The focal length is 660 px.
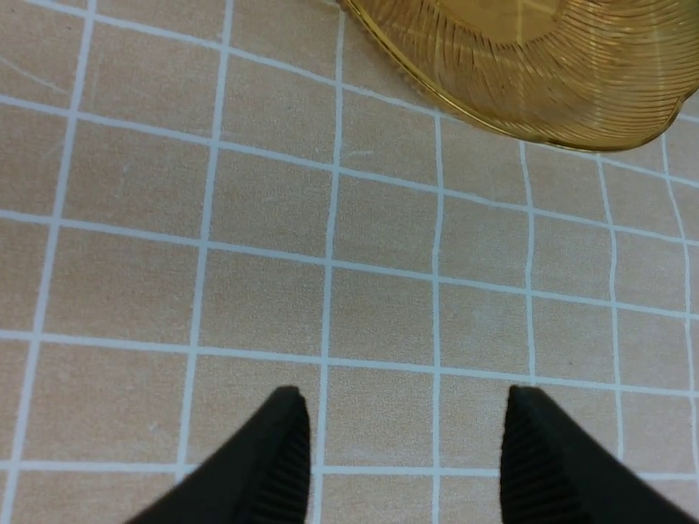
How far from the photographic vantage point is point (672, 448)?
30.1 centimetres

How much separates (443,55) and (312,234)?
0.110 m

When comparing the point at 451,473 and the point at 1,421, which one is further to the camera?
the point at 451,473

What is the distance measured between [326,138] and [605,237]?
0.149 meters

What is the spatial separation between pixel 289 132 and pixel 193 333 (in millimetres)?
87

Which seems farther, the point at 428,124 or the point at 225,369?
the point at 428,124

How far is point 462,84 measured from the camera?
0.298 m

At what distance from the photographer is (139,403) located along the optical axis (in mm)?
219

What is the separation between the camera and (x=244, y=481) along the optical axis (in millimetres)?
83

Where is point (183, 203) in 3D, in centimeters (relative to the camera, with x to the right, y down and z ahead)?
(-5.9, -2.1, 24.0)

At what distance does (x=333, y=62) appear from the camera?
0.278 meters

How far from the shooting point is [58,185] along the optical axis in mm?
225

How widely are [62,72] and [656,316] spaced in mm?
279

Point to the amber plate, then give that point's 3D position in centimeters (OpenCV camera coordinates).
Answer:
(545,73), at (9.8, -9.4, 32.5)

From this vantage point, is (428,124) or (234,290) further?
(428,124)

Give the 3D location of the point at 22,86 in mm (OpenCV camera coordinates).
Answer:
(-108, -58, 228)

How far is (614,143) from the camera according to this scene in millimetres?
312

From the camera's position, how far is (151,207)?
235 mm
